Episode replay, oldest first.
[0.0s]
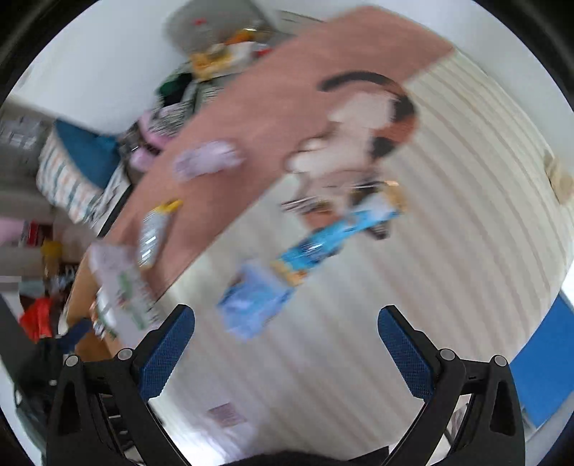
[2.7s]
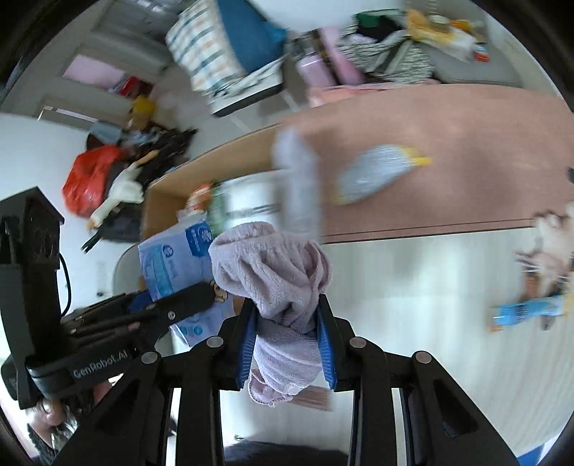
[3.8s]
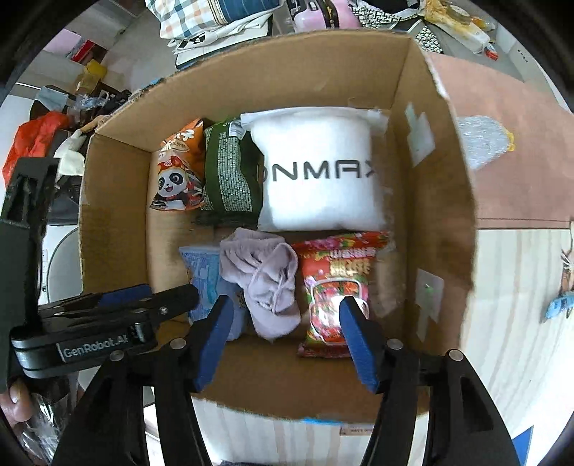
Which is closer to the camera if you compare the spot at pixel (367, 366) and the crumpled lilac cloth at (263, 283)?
The spot at pixel (367, 366) is nearer.

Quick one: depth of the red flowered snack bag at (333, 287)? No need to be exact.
17 centimeters or so.

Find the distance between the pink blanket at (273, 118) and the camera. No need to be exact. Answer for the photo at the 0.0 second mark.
I'd estimate 30 centimeters.

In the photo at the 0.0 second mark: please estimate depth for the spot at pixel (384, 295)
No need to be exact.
24 centimeters, roughly.

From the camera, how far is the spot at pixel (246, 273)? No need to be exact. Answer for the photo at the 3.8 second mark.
Maybe 17 centimeters.

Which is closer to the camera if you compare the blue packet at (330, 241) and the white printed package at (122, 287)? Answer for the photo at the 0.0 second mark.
That would be the blue packet.

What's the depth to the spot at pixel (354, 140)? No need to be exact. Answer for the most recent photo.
Estimated at 14 centimeters.

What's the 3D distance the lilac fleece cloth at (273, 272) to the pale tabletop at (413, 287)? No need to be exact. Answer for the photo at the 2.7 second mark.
approx 23 centimeters

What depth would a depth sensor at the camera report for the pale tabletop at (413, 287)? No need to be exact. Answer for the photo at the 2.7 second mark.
About 25 centimeters.

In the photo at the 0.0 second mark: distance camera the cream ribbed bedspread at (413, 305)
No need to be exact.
Roughly 23 centimeters from the viewpoint.

